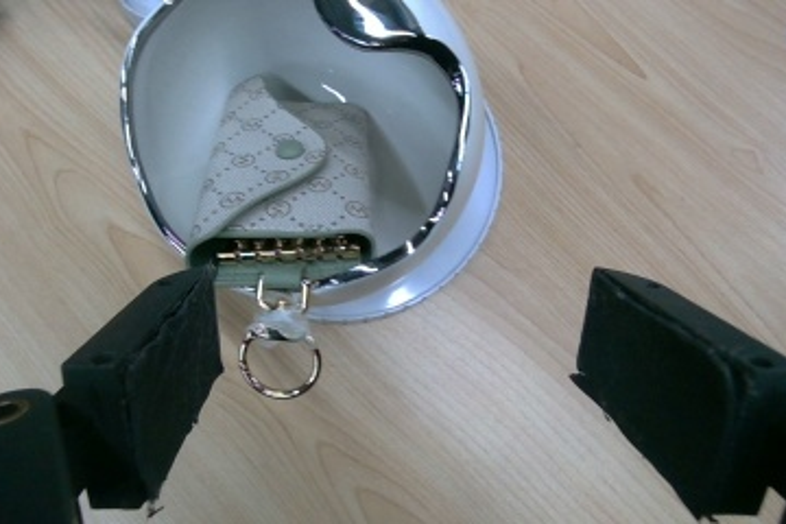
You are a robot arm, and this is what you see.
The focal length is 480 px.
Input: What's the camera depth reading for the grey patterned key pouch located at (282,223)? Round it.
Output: approximately 16 cm
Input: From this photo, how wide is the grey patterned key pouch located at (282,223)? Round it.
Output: approximately 6 cm
